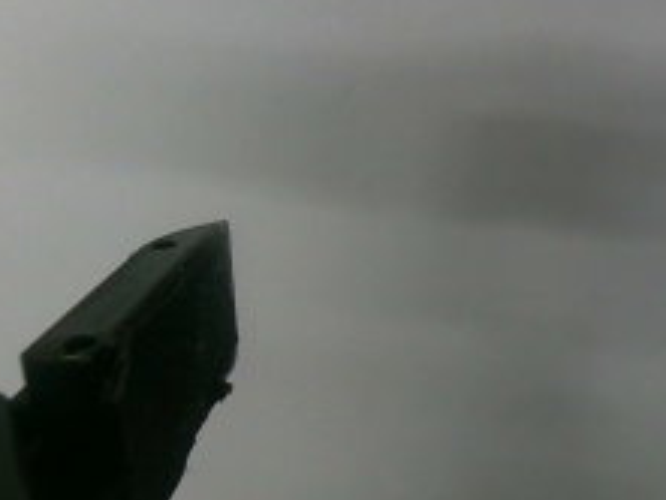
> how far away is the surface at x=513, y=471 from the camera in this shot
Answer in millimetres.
166 mm
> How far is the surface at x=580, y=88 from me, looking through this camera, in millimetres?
151 mm
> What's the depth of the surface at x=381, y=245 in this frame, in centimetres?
16.7 cm
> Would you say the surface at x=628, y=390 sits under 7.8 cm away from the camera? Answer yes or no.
no
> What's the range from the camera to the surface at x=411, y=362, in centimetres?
16.9 cm
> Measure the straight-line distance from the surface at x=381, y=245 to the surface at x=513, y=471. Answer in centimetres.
6.8 cm
